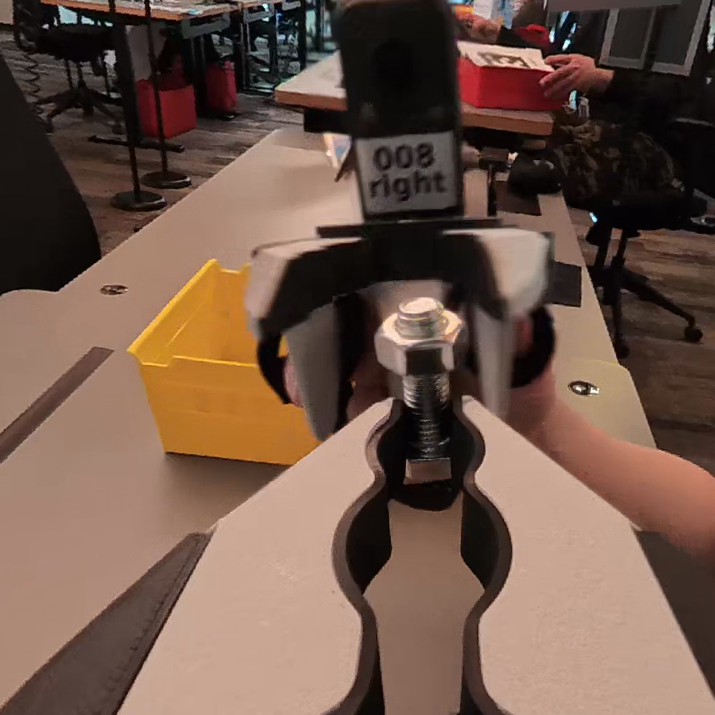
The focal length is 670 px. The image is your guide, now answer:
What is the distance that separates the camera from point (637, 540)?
8.7 cm

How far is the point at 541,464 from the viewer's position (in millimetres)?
106

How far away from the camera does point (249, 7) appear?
16.680ft

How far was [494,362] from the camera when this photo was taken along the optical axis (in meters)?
0.195

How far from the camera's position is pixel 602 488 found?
0.379 meters

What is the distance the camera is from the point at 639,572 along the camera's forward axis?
81mm

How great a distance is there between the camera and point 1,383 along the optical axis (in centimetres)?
69.4

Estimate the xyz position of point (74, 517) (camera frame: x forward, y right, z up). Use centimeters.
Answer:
(52.5, -21.0, -12.8)

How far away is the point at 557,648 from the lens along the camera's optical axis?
7.1 centimetres

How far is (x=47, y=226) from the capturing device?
1210mm
